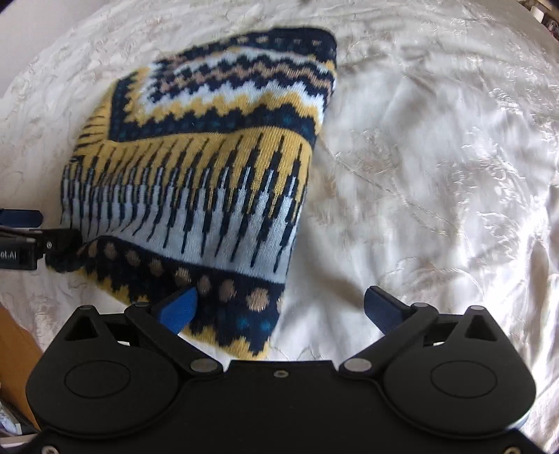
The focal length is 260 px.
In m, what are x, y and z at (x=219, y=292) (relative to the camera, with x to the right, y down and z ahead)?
(-0.033, 0.032, 0.130)

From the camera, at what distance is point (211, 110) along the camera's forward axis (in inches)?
6.33

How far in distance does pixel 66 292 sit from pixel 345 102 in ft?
0.915

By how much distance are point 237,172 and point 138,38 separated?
38.6cm

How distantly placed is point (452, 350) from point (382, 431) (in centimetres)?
3.4

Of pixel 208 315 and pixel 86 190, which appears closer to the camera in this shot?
pixel 208 315

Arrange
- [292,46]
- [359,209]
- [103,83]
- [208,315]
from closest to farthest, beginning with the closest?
[208,315], [359,209], [292,46], [103,83]

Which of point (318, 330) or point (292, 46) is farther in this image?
point (292, 46)

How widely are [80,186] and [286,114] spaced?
174mm

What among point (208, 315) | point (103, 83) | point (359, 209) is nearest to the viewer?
point (208, 315)

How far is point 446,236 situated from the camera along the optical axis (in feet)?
0.467

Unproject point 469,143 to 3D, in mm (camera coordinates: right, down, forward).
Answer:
(158, -74, 170)

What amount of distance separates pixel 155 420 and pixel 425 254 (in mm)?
156

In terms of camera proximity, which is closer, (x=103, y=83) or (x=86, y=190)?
(x=86, y=190)

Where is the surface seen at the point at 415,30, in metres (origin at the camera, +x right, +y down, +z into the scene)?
(0.184, -0.278, 0.245)

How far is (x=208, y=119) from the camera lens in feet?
0.522

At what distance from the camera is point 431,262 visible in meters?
0.139

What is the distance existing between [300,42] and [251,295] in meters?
0.212

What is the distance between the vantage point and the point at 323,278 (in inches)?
5.68

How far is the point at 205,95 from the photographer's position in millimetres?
166

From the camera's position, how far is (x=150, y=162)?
6.18 inches

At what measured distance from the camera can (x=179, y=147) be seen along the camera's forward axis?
0.510ft

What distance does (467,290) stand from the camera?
5.15 inches
